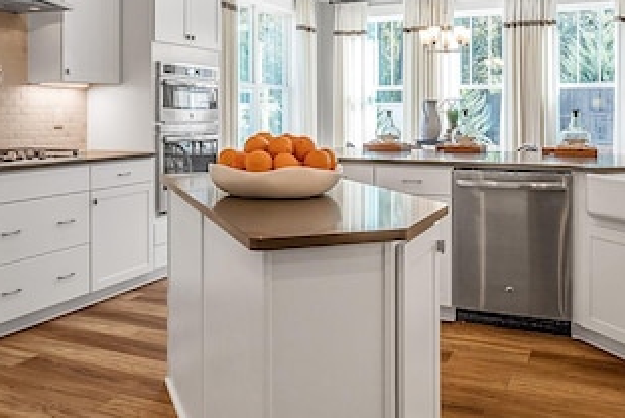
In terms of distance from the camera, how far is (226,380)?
184 centimetres

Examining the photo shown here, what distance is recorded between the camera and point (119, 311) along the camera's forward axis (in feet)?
13.7

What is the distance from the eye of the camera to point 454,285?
157 inches

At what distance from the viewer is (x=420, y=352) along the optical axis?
1852mm

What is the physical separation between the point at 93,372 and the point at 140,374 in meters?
0.22

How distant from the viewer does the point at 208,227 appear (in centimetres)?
204

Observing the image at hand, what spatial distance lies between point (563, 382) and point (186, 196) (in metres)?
1.92

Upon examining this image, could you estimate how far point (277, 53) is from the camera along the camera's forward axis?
7.56 metres

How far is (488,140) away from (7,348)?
565 centimetres

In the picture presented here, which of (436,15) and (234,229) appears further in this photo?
(436,15)

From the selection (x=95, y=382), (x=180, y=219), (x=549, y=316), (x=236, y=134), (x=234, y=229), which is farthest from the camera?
(x=236, y=134)

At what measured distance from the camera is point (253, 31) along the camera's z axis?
277 inches

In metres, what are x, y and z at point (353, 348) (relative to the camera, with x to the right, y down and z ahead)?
(0.09, 0.31, 1.59)

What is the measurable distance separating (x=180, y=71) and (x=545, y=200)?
2.69m

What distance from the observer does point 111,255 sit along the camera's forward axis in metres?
4.41

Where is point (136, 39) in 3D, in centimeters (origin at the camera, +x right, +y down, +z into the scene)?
(-125, -120, 469)

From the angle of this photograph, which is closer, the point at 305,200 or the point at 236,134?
the point at 305,200

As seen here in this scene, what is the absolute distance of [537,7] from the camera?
23.7 ft

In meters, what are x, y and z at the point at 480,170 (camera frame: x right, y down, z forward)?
(0.95, -0.22, 3.84)

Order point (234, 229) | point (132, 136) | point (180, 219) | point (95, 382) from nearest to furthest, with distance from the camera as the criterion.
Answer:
point (234, 229) < point (180, 219) < point (95, 382) < point (132, 136)

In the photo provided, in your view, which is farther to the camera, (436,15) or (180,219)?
(436,15)

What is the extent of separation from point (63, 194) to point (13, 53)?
3.57 ft

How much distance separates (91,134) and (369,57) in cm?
425
